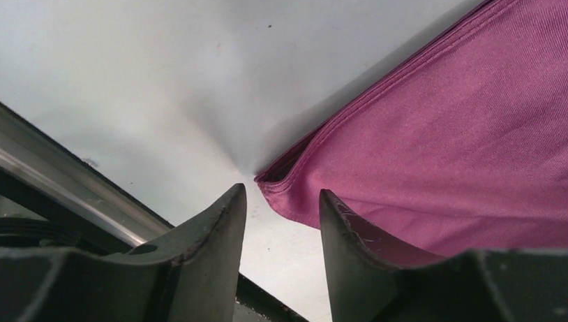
the surface at <468, 19> camera depth (millimeters) = 112
the surface at <428, 175> vs the surface at <45, 72> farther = surface at <428, 175>
the surface at <321, 70> distance to camera (millimeters) = 122
